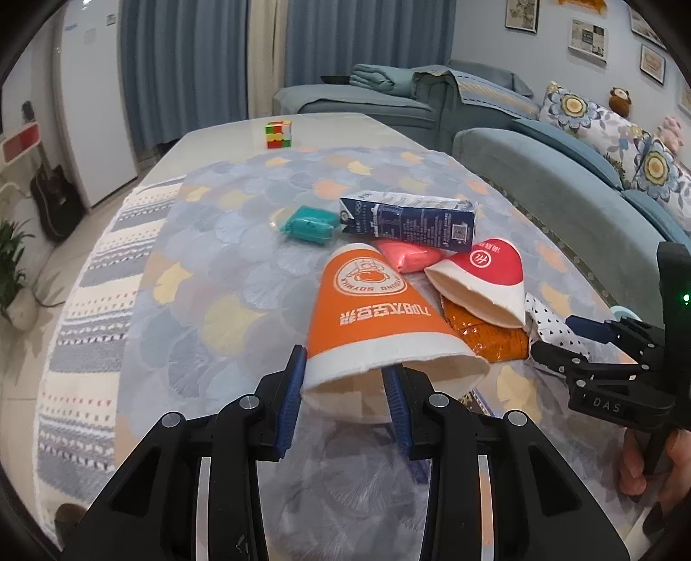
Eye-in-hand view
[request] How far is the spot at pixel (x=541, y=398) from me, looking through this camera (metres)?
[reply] roughly 0.156 metres
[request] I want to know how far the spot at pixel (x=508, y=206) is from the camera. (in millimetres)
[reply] roughly 378 millimetres
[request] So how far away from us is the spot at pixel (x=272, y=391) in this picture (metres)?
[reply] roughly 0.083 metres
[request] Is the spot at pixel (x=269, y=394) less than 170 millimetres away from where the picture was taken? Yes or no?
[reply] yes
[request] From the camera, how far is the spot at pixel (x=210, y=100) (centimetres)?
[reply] roughly 141.6 centimetres
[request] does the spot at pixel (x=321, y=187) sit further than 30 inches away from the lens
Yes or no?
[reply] no
